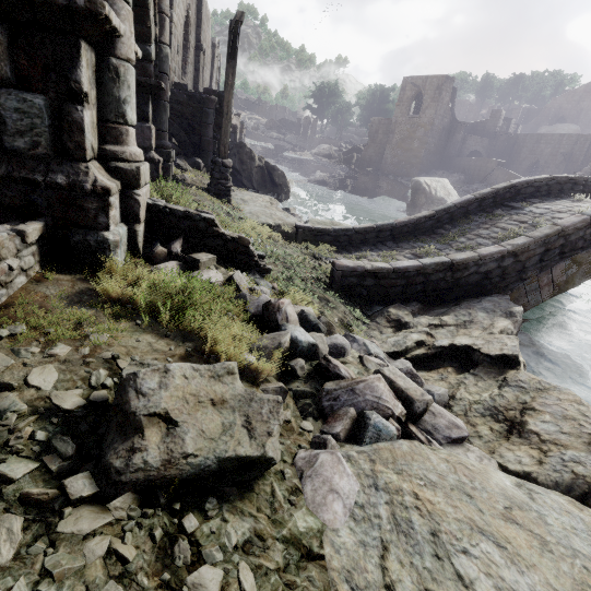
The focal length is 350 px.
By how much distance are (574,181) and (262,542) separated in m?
15.3

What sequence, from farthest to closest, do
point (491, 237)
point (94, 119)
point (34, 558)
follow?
point (491, 237) → point (94, 119) → point (34, 558)

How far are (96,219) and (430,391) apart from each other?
504cm

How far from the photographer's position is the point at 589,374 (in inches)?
378

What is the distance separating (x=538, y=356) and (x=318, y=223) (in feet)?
26.5

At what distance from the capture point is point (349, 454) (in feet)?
10.4

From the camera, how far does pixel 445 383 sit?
5526 mm

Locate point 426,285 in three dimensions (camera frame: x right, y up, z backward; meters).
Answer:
(3.10, 0.24, -8.39)

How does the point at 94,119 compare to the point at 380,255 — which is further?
the point at 380,255

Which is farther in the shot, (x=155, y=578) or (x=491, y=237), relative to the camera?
(x=491, y=237)

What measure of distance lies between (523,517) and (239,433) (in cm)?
238

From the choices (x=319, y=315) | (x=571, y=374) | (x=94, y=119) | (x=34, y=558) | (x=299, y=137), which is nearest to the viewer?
(x=34, y=558)

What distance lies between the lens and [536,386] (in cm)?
522

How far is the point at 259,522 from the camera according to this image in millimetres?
2271

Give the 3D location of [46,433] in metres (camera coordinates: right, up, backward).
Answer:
(-1.61, -0.89, -2.22)

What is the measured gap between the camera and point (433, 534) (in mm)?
2544

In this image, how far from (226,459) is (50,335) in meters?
2.02

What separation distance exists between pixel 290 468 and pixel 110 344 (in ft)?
6.46

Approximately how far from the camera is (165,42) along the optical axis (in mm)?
8763

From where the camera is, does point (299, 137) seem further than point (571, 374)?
Yes

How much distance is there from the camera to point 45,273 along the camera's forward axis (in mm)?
3877

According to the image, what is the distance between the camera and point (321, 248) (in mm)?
10440

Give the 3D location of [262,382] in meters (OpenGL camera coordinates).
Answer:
(-0.35, -0.93, -3.70)
